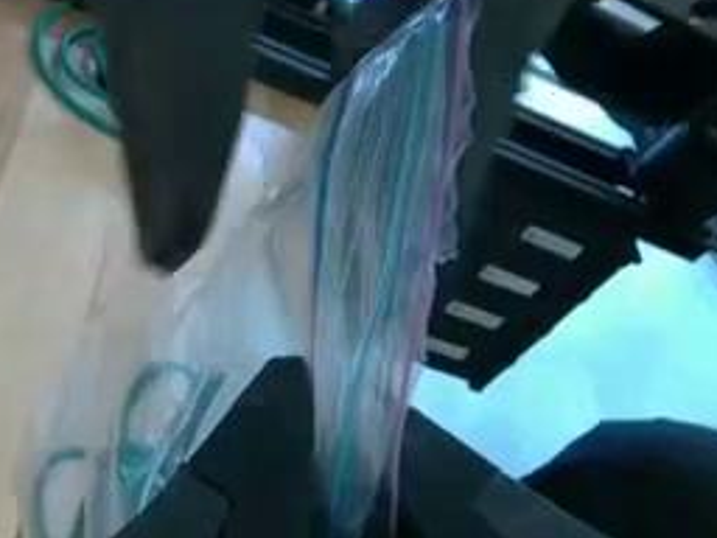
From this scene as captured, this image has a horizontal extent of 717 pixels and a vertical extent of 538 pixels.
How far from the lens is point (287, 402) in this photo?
0.09m

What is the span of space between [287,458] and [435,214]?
0.03m

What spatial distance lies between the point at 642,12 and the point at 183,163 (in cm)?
10.7

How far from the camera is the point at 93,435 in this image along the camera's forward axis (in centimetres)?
33.6

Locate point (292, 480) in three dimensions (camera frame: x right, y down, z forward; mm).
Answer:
(-6, 17, 75)

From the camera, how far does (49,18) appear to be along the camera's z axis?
0.49m

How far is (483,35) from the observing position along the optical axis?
0.12 m

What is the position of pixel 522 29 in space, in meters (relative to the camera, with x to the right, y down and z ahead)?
(0.020, -0.031, 0.120)

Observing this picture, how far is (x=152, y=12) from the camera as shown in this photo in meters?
0.10

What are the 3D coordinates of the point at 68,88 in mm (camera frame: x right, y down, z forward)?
(-154, -96, 459)

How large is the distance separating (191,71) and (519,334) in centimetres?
62.1

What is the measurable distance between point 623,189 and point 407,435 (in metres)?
0.59

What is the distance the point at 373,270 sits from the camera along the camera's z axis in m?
0.10

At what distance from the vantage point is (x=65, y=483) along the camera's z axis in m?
0.32

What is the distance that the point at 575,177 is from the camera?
0.62m

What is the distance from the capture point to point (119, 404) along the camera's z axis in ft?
1.15
